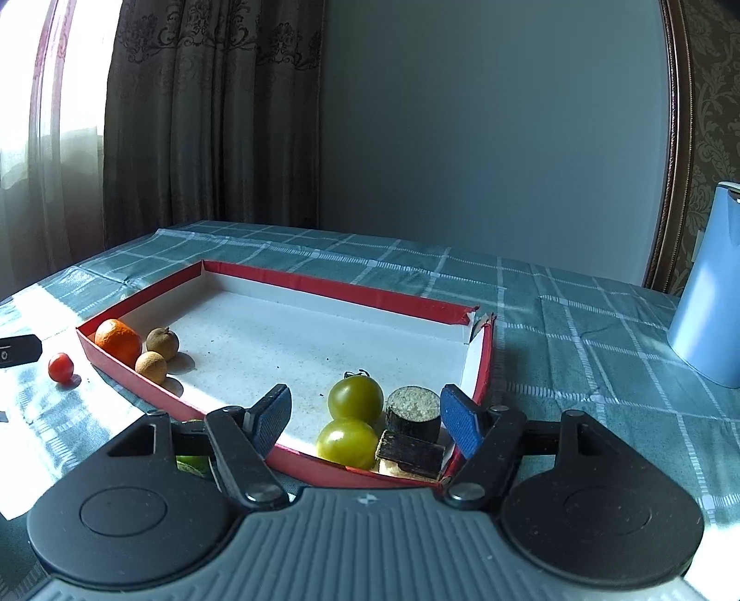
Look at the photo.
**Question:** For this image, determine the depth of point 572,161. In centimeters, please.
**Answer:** Roughly 80.6 cm.

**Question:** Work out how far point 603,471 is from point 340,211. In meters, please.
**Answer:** Roughly 1.351 m.

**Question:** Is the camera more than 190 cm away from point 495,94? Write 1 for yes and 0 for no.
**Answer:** 0

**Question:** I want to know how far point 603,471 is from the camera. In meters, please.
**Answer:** Roughly 0.053 m.

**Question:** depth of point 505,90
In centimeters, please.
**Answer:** Roughly 84.1 cm.

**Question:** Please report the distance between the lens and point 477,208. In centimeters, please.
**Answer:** Roughly 103.2 cm.

